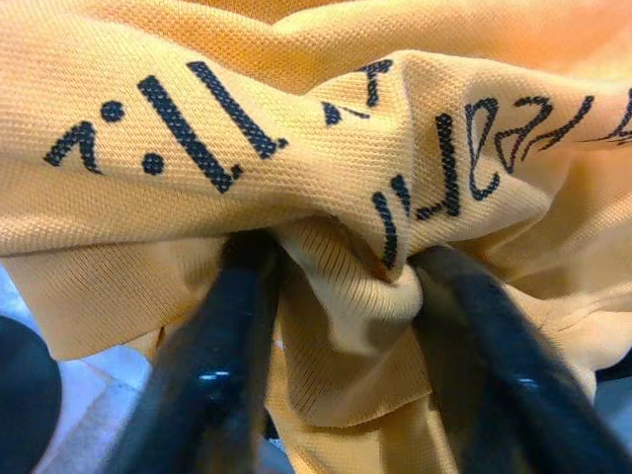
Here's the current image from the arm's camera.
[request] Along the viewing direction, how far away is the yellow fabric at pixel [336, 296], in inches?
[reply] Looks like 3.1 inches.
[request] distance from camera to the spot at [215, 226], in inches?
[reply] Maybe 2.9 inches.
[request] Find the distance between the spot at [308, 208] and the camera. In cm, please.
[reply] About 6.7 centimeters.
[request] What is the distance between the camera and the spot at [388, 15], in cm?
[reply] Its depth is about 8.1 centimeters.
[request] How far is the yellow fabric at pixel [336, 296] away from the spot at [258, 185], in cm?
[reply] About 2.9 centimeters.
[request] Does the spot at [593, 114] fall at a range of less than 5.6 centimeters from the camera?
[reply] nope
